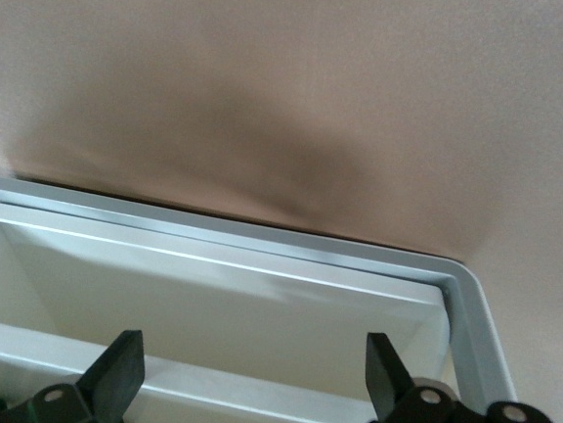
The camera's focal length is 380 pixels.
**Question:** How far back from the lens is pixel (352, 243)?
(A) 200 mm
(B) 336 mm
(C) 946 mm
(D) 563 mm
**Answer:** A

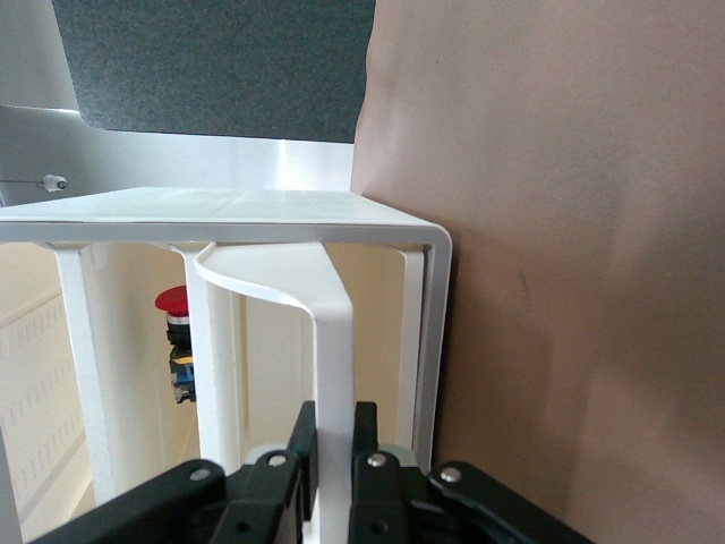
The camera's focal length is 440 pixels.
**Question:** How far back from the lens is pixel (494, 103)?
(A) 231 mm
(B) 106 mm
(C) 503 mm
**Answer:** A

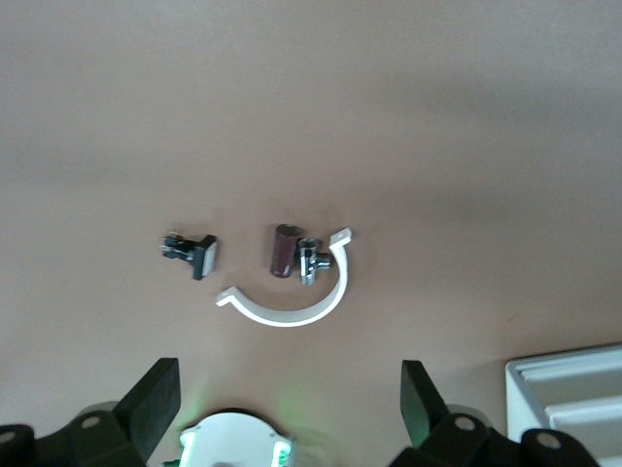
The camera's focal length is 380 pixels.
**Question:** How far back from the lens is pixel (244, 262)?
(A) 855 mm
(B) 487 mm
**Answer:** B

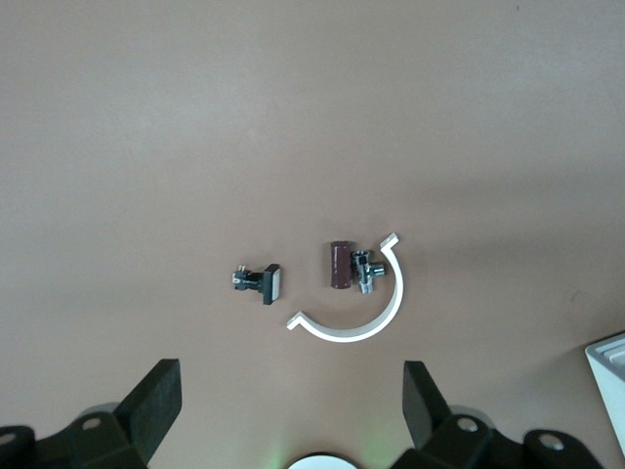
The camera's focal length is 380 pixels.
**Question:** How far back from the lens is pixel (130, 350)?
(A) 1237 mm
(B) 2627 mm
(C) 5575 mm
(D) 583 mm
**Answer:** D

